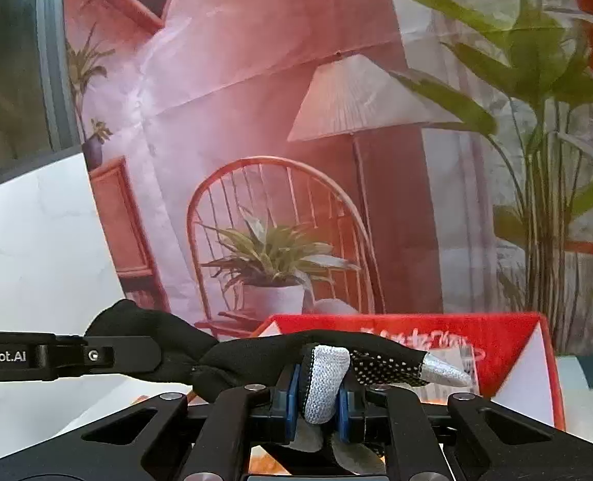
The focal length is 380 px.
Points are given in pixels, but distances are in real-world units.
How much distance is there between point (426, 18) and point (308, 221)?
40.1cm

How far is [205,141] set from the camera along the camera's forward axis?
2.437 feet

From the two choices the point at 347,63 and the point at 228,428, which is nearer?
the point at 228,428

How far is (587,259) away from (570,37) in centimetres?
33.7

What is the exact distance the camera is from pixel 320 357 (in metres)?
0.12

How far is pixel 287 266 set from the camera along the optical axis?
74.2cm

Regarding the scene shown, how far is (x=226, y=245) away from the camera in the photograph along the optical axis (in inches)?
31.51

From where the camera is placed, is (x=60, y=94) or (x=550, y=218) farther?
(x=60, y=94)

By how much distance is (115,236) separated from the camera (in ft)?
3.21

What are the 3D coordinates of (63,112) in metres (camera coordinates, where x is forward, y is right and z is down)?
(1.206, -0.877, -0.500)

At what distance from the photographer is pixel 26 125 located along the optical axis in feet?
3.75

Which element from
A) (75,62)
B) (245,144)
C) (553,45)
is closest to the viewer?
(553,45)

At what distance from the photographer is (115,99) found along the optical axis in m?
0.83

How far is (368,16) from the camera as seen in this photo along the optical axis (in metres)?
0.52

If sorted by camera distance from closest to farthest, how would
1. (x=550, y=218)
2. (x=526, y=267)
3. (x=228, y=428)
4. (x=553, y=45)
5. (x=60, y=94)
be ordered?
1. (x=228, y=428)
2. (x=553, y=45)
3. (x=550, y=218)
4. (x=526, y=267)
5. (x=60, y=94)

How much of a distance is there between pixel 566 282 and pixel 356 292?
0.37m

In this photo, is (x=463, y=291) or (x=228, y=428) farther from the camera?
(x=463, y=291)

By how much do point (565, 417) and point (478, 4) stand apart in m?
0.56

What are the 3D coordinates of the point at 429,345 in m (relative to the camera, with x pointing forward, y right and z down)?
(0.375, 0.138, 0.108)

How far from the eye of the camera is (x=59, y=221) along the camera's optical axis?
43.15 inches

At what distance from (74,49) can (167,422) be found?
115.6 centimetres

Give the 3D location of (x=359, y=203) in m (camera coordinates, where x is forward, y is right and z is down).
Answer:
(0.635, 0.104, -0.063)

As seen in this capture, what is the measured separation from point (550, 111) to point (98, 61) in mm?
987
